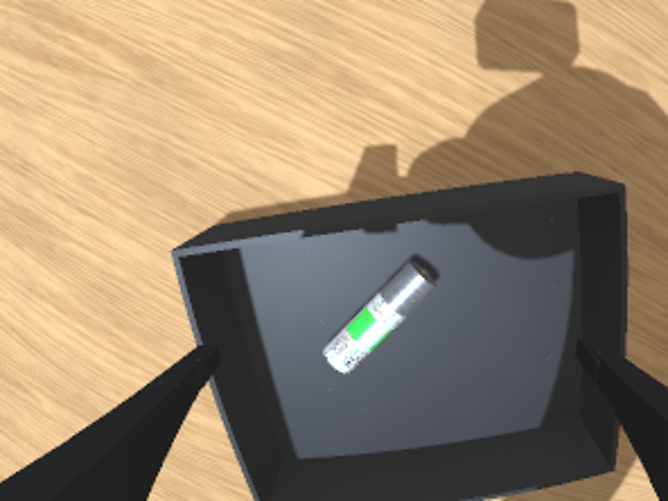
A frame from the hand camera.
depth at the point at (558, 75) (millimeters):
203
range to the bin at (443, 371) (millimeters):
247
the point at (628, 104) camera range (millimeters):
202
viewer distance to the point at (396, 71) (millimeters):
214
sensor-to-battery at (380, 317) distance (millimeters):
224
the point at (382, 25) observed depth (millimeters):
209
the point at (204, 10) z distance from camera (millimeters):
216
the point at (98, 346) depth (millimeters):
275
